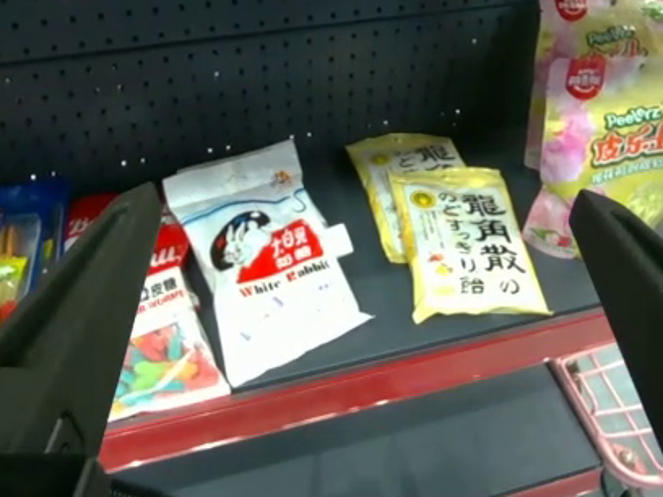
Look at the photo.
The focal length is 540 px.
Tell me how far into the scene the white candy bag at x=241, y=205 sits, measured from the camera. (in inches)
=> 20.6 inches.
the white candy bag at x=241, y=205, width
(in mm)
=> 123 millimetres.
